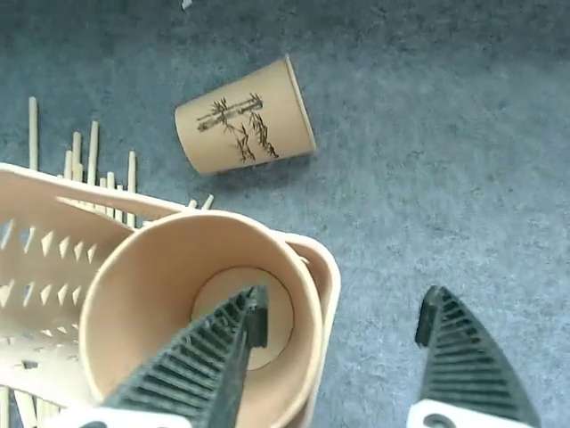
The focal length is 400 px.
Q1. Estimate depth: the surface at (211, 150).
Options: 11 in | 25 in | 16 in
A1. 11 in

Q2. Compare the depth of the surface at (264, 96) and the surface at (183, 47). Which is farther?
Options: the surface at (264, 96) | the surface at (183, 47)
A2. the surface at (183, 47)

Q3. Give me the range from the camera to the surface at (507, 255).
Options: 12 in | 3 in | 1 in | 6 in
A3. 12 in

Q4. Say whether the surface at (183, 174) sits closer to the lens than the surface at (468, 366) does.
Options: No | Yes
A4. No

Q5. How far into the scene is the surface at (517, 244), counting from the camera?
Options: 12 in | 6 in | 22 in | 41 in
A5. 12 in

